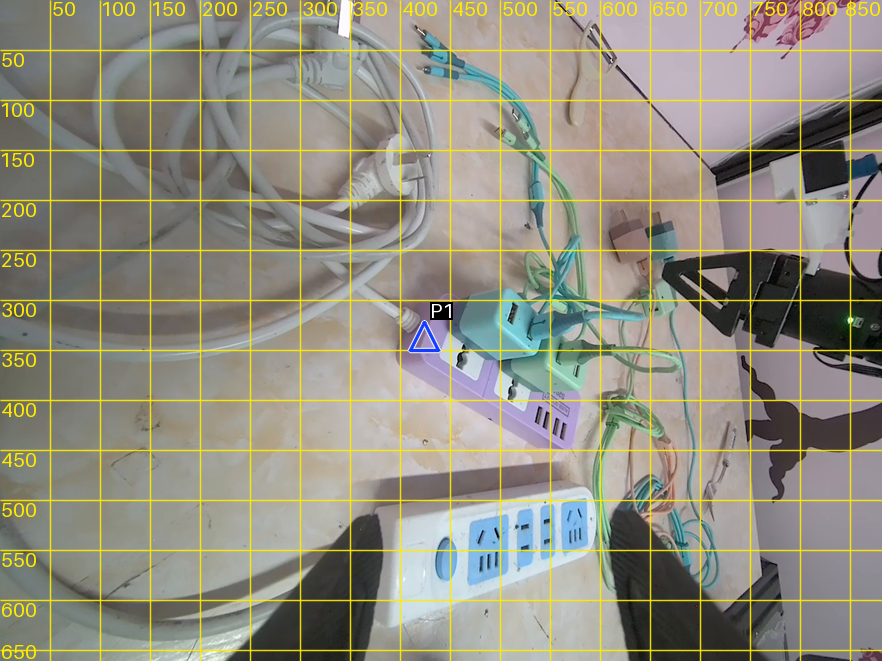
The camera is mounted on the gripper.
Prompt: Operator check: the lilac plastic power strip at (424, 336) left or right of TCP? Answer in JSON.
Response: {"value": "left"}

